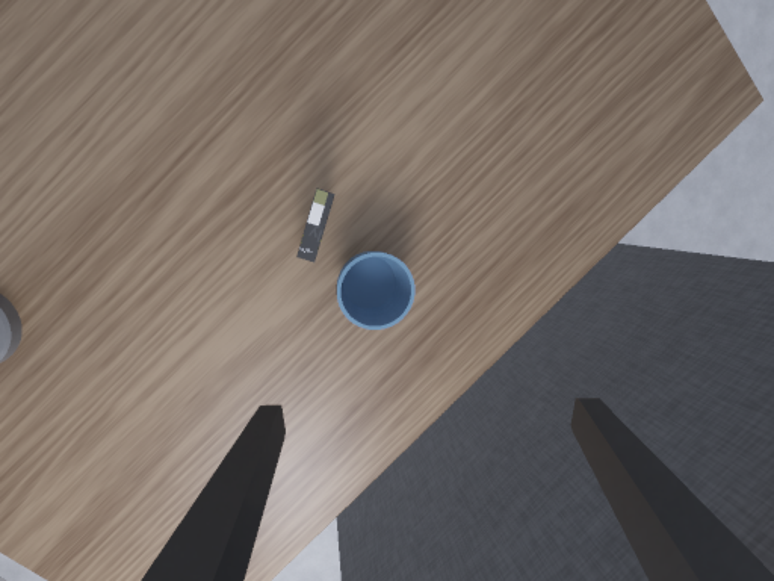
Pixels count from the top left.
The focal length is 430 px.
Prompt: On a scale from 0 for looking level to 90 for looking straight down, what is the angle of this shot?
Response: ~75°

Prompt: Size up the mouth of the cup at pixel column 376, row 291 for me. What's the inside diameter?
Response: ~72 millimeters

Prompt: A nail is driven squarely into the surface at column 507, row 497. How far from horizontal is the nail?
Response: ~0°

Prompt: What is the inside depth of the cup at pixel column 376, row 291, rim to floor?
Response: ~57 millimeters

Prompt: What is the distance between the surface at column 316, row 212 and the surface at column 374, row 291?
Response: ~139 millimeters

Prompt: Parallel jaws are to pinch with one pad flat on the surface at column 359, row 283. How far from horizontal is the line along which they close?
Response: ~90°

